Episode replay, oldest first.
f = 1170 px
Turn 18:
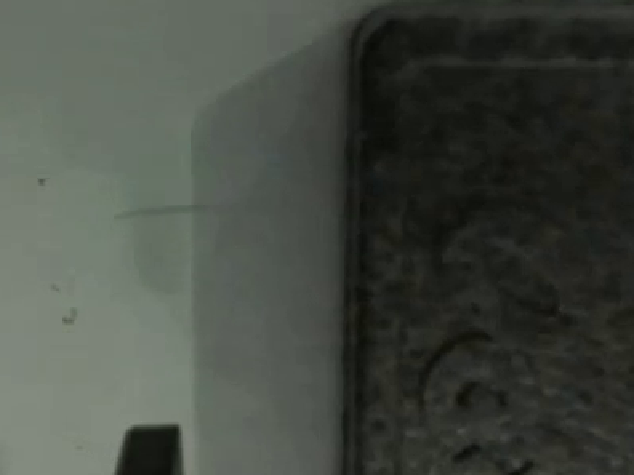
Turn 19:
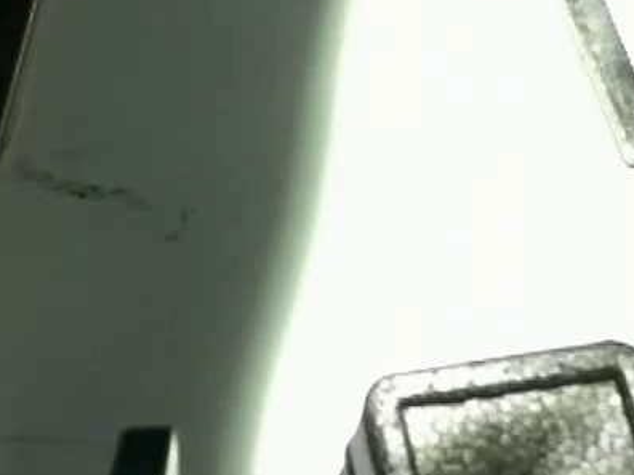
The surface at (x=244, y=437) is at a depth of 22 cm.
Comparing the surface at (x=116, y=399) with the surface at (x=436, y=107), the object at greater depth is the surface at (x=436, y=107).
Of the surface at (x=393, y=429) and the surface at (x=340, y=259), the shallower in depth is the surface at (x=393, y=429).
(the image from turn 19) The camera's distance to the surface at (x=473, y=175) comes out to 26 cm.
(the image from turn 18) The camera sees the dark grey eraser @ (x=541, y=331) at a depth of 17 cm.
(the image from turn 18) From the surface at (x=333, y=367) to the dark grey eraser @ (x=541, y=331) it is 4 cm.
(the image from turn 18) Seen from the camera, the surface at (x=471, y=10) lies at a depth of 17 cm.
